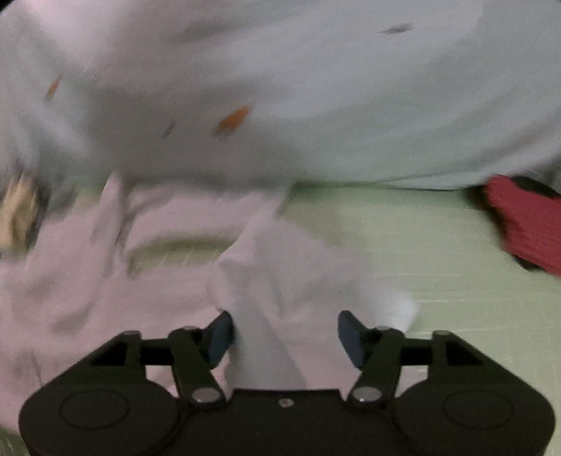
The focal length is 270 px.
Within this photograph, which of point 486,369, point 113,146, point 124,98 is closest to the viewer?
point 486,369

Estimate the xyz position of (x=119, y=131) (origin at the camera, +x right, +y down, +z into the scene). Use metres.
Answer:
(-0.331, -0.204, 0.470)

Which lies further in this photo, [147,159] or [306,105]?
[147,159]

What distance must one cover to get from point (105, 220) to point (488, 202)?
2.457 ft

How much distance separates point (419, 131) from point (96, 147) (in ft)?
2.191

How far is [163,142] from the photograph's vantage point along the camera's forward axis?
0.475 metres

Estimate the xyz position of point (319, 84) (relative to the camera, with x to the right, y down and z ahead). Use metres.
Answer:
(0.056, -0.215, 0.367)

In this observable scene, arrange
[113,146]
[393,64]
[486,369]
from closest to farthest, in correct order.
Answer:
[486,369]
[393,64]
[113,146]

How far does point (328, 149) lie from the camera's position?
450 millimetres

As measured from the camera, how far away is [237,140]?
17.71 inches

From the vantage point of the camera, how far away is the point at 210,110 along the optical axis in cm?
41.3

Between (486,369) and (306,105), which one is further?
(306,105)

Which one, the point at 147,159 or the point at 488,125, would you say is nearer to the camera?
the point at 488,125

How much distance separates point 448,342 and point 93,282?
0.384 metres

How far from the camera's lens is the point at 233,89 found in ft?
1.260

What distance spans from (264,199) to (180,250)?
17.0 centimetres

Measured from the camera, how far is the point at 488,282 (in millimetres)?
302

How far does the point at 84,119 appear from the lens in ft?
1.505

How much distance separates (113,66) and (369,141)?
0.478 metres

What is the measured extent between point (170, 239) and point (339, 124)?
0.324 metres

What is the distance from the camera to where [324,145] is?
444 millimetres

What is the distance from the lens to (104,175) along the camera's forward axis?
0.575 m

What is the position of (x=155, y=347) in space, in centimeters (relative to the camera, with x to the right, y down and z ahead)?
(-4.2, 3.9, 7.8)
